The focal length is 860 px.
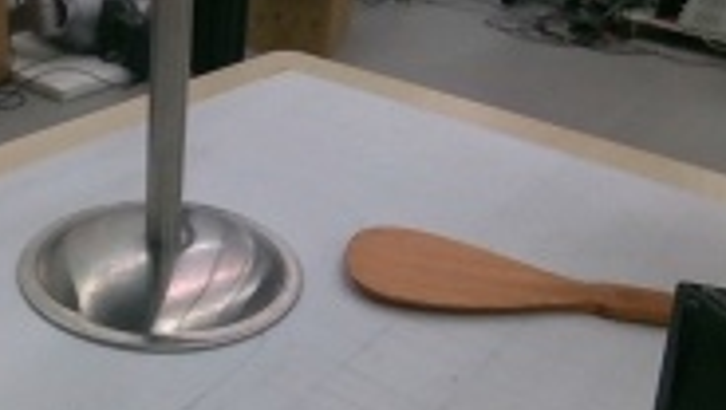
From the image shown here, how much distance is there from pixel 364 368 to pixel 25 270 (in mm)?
178

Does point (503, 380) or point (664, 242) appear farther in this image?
point (664, 242)

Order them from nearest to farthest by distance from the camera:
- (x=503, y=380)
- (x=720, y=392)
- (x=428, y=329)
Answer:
(x=720, y=392) → (x=503, y=380) → (x=428, y=329)

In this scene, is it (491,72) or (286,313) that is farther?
(491,72)

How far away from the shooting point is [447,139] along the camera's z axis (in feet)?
2.19

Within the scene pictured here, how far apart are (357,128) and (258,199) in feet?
0.50

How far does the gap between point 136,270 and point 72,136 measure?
195 millimetres

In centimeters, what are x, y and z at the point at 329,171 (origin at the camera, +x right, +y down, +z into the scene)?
(-2.5, -2.2, 58.7)

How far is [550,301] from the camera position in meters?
0.47

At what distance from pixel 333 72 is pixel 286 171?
22.6cm

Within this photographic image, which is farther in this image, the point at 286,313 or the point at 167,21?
the point at 286,313

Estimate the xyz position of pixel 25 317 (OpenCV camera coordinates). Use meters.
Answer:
(-0.161, 0.053, 0.388)

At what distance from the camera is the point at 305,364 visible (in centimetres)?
39.2

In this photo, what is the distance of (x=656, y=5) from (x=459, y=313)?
3339 millimetres

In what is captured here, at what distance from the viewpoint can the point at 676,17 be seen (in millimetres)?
3477

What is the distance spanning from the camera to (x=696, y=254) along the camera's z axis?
557mm

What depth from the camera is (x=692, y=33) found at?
343.6 centimetres

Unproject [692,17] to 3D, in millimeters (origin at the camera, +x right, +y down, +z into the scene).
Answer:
(1148, -661, 3428)

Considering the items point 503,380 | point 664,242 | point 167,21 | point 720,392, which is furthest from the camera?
point 664,242

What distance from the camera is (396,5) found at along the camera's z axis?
11.800 feet

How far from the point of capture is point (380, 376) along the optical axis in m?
0.39

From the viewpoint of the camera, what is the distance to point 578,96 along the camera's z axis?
9.398 feet

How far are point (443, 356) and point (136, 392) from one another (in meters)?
0.15
